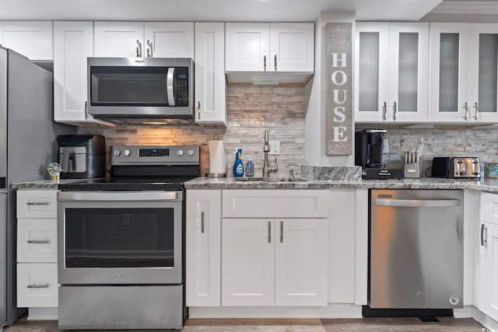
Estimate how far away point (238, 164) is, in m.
2.881
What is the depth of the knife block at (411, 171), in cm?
277.1
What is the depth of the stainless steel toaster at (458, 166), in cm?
268.8
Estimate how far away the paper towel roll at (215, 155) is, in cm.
285.0
